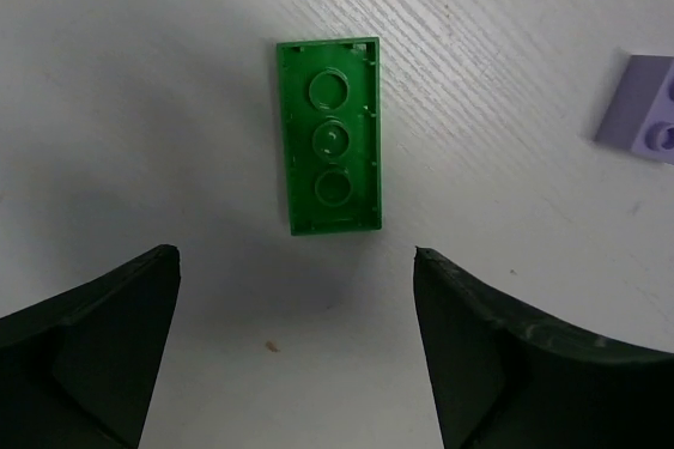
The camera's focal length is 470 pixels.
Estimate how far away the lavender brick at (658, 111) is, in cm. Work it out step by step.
True size ≈ 3.2 cm
Opposite edges: (647, 158), (672, 57)
Size in the image = sqrt((672 - 647)^2 + (158 - 57)^2) = 104 px
Distance = focal length * true size / size in the image = 470 * 3.2 / 104 = 14.5 cm
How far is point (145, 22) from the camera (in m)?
0.15
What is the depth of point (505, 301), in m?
0.10
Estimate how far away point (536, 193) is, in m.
0.18
